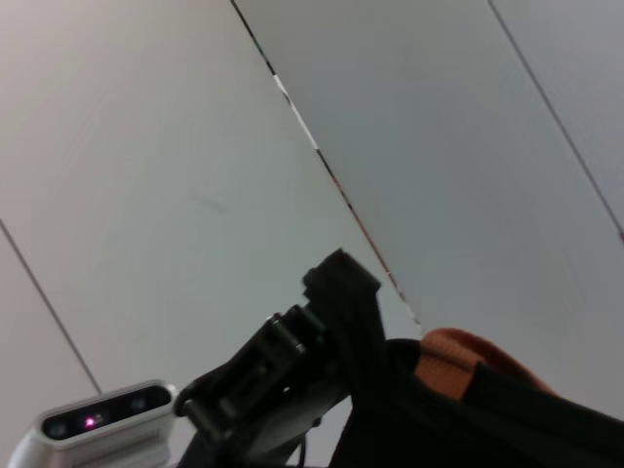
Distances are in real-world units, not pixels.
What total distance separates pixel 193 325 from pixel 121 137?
0.251 meters

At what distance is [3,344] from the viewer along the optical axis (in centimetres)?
68.8

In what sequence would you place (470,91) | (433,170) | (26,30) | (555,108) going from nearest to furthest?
(555,108) < (470,91) < (433,170) < (26,30)

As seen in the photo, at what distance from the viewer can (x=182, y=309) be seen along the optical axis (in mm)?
742

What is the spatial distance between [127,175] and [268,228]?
18.9cm

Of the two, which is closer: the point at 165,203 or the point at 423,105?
the point at 423,105

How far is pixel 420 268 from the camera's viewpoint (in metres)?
0.727

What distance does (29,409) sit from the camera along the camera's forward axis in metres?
0.688

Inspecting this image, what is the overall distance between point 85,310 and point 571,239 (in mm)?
544

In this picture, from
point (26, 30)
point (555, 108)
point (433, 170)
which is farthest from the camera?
point (26, 30)

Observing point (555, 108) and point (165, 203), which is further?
point (165, 203)

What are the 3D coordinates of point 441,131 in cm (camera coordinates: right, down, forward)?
(11.7, -10.0, 56.5)

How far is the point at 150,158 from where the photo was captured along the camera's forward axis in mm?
750

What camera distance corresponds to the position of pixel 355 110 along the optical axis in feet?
2.210

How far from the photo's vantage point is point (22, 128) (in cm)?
71.6

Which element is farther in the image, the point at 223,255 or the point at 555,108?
the point at 223,255

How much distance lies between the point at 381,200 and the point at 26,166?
16.86 inches

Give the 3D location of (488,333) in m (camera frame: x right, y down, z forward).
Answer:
(0.192, 0.111, 0.669)

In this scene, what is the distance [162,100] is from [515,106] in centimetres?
46.3

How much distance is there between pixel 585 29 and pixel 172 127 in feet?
1.698

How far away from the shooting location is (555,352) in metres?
0.585

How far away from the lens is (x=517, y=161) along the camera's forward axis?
50.0cm

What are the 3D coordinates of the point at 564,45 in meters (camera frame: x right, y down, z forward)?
(0.169, -0.131, 0.410)
